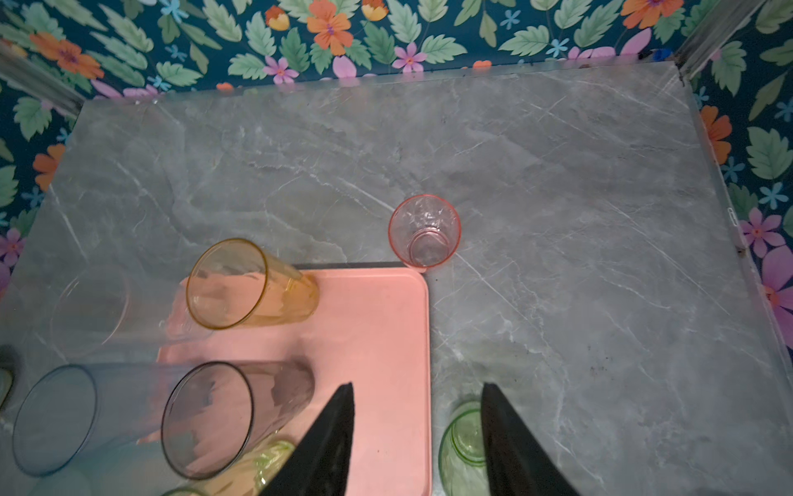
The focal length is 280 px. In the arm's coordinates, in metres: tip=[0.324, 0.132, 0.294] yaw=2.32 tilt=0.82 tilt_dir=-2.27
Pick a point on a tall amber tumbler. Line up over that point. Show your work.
Tall amber tumbler: pixel (265, 288)
Spot straight below the gripper: (439, 363)
Offset right in the picture ~ -0.156 m
Offset up in the picture ~ 0.066 m
Picture right, in the arm's axes = (cos(yaw), sin(yaw)) = (cos(2.32), sin(2.32)) = (-0.681, 0.732)
Picture up, in the arm's axes = (-sin(yaw), cos(yaw)) = (-0.732, -0.681)
Move = offset right * picture right + offset up * picture up = -0.156 * (-0.681, 0.732) + 0.066 * (-0.732, -0.681) = (0.058, -0.159) m
Target = tip + move = (0.324, 0.132) + (0.058, -0.159) = (0.382, -0.027) m
Length of the move = sqrt(0.058**2 + (-0.159)**2) = 0.169 m
Already lined up (within 0.02 m)? 0.169 >= 0.02, so no
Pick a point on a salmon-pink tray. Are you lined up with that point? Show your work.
Salmon-pink tray: pixel (362, 342)
Spot straight below the gripper: (439, 363)
Offset right in the picture ~ -0.103 m
Offset up in the picture ~ 0.024 m
Picture right, in the arm's axes = (cos(yaw), sin(yaw)) = (cos(2.32), sin(2.32)) = (-0.681, 0.732)
Picture up, in the arm's axes = (-sin(yaw), cos(yaw)) = (-0.732, -0.681)
Move = offset right * picture right + offset up * picture up = -0.103 * (-0.681, 0.732) + 0.024 * (-0.732, -0.681) = (0.053, -0.092) m
Target = tip + move = (0.324, 0.132) + (0.053, -0.092) = (0.377, 0.040) m
Length of the move = sqrt(0.053**2 + (-0.092)**2) = 0.106 m
Lined up (within 0.02 m)? 0.106 >= 0.02, so no
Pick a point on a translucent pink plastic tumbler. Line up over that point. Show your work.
Translucent pink plastic tumbler: pixel (425, 230)
Spot straight below the gripper: (439, 363)
Offset right in the picture ~ -0.015 m
Offset up in the picture ~ 0.172 m
Picture right, in the arm's axes = (cos(yaw), sin(yaw)) = (cos(2.32), sin(2.32)) = (-0.681, 0.732)
Picture up, in the arm's axes = (-sin(yaw), cos(yaw)) = (-0.732, -0.681)
Move = offset right * picture right + offset up * picture up = -0.015 * (-0.681, 0.732) + 0.172 * (-0.732, -0.681) = (-0.116, -0.128) m
Target = tip + move = (0.324, 0.132) + (-0.116, -0.128) = (0.208, 0.004) m
Length of the move = sqrt((-0.116)**2 + (-0.128)**2) = 0.173 m
Already lined up (within 0.02 m)? 0.173 >= 0.02, so no
